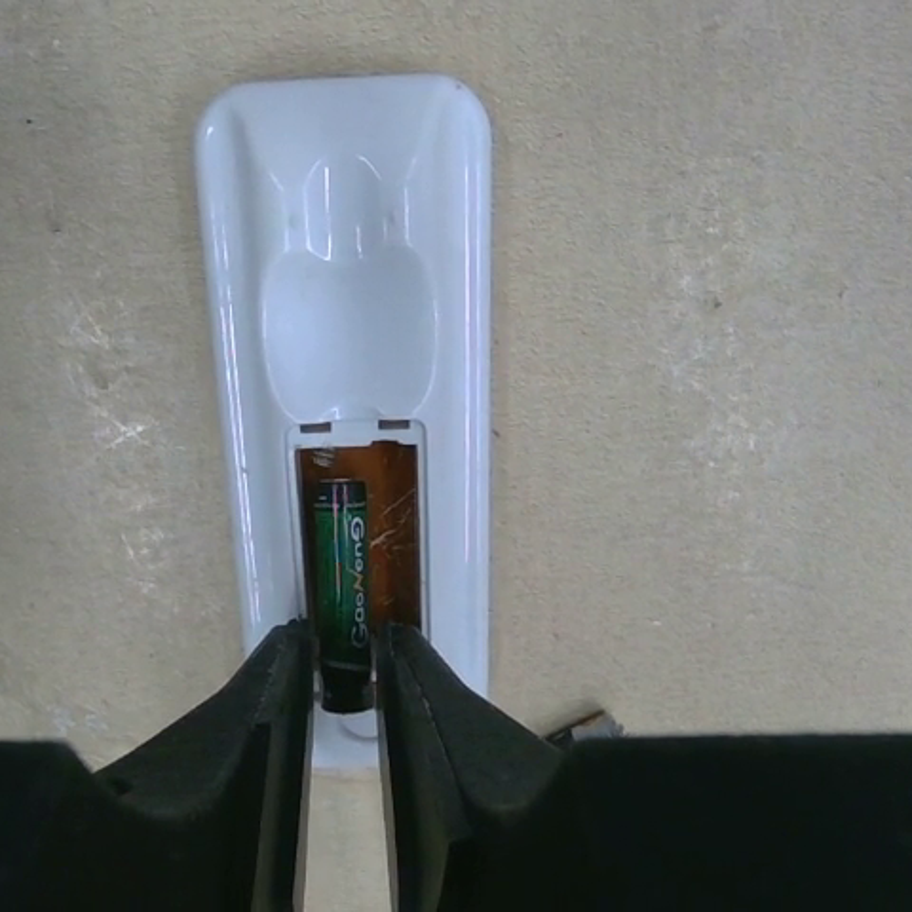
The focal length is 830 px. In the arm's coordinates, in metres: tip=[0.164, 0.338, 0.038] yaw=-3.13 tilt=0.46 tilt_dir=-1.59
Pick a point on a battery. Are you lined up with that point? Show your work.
Battery: pixel (339, 508)
Where the gripper would land: (346, 601)
Gap right in the image ≈ -0.001 m
Gap up in the image ≈ 0.018 m
Image right, in the arm's axes = (cos(yaw), sin(yaw)) = (cos(-3.13), sin(-3.13)) = (-1.000, -0.012)
Image up, in the arm's axes = (-sin(yaw), cos(yaw)) = (0.012, -1.000)
Move = gap right * image right + gap up * image up = -0.001 * (-1.000, -0.012) + 0.018 * (0.012, -1.000) = (0.001, -0.018) m
Target = tip + move = (0.164, 0.338) + (0.001, -0.018) = (0.165, 0.320) m
Length of the move = sqrt(0.001^2 + (-0.018)^2) = 0.018 m
Lined up (within 0.02 m)? 0.018 < 0.02, so yes
